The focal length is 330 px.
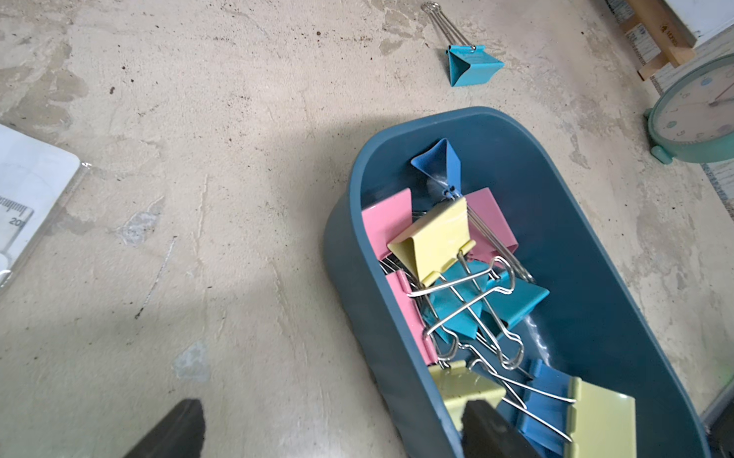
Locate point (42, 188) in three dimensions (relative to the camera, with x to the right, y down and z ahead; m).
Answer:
(-0.145, -0.017, 0.138)

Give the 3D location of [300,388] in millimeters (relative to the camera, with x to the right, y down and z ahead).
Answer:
(-35, 76, 168)

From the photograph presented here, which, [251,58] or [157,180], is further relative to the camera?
[251,58]

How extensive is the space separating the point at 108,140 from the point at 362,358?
17.3 centimetres

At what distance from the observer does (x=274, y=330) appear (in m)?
0.171

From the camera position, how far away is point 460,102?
1.008 feet

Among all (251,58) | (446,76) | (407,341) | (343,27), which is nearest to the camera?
(407,341)

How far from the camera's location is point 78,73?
6.54 inches

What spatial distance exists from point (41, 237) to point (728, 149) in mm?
625

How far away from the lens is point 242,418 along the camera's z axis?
15.2 centimetres

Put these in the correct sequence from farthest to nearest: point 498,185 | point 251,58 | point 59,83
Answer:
point 498,185 → point 251,58 → point 59,83

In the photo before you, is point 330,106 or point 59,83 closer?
point 59,83

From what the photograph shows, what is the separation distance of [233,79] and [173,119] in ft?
0.154

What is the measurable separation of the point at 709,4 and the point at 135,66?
0.689m

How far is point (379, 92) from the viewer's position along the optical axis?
0.866 ft

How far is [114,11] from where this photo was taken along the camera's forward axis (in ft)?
0.609

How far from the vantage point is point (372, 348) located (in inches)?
6.58

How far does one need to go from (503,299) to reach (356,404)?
11.3 cm

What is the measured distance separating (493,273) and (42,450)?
23.4 cm

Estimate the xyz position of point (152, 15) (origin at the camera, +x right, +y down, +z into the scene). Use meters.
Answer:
(-0.133, -0.124, 0.196)

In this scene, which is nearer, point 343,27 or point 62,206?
point 62,206

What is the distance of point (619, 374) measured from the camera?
213 mm

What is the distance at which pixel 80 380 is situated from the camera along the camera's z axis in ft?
0.423
